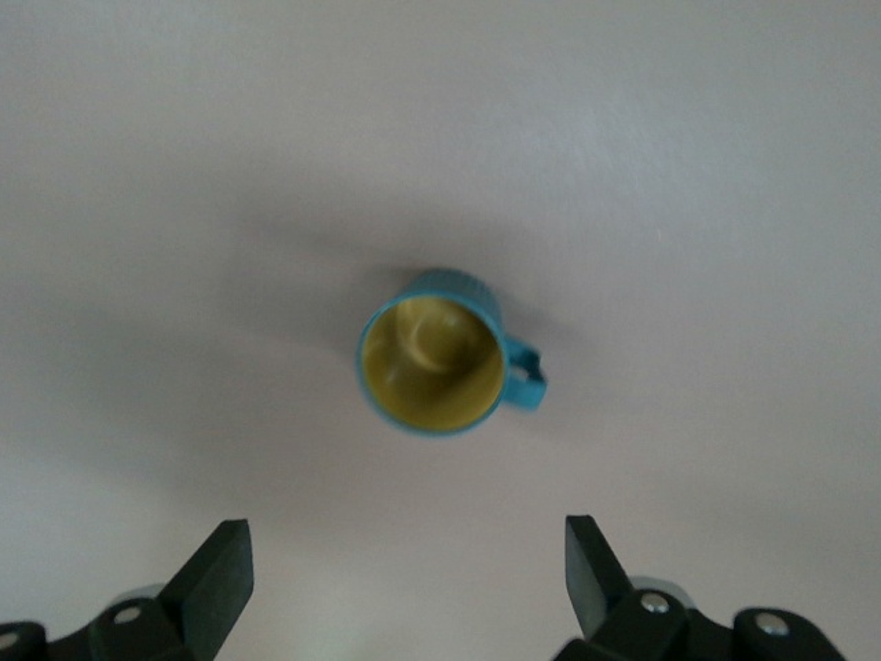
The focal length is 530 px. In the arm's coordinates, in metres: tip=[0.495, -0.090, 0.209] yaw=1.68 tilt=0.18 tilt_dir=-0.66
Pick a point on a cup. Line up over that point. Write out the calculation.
Cup: pixel (434, 368)
Spot straight below the gripper: (461, 348)
Offset right in the picture ~ -0.019 m
Offset up in the picture ~ -0.014 m
Picture right, in the arm's axes = (cos(yaw), sin(yaw)) = (cos(1.68), sin(1.68)) = (-0.109, 0.994)
Picture up, in the arm's axes = (-sin(yaw), cos(yaw)) = (-0.994, -0.109)
Move = offset right * picture right + offset up * picture up = -0.019 * (-0.109, 0.994) + (-0.014) * (-0.994, -0.109) = (0.016, -0.017) m
Goal = tip + move = (0.495, -0.090) + (0.016, -0.017) = (0.511, -0.107) m
Length of the move = sqrt(0.016**2 + (-0.017)**2) = 0.023 m
Lined up before the move (within 0.02 m)? 0.023 >= 0.02, so no
